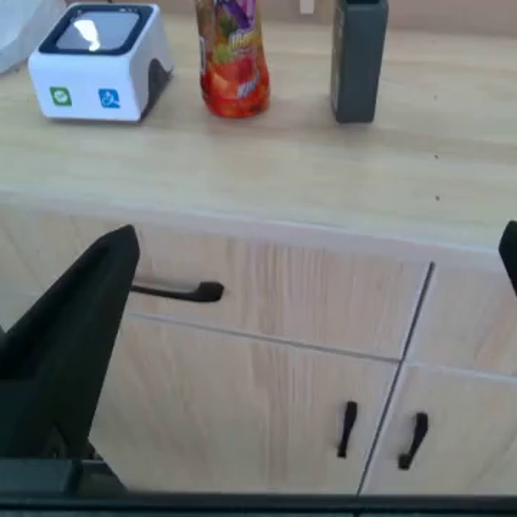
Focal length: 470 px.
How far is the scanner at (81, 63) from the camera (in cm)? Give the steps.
True size ≈ 13.1 cm
Opposite edges: (28, 63), (173, 63)
Apparent size = 173 − 28 = 145 px
Distance from the camera = focal length × true size / apparent size = 470 × 13.1 / 145 = 42.5 cm
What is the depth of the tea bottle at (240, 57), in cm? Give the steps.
True size ≈ 5.5 cm
Opposite edges: (200, 60), (264, 56)
Apparent size = √((264 − 200)² + (60 − 56)²) = 64 px
Distance from the camera = focal length × true size / apparent size = 470 × 5.5 / 64 = 40.4 cm
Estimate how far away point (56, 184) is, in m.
0.38
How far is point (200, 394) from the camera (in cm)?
61.3
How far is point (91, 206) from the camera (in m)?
0.36
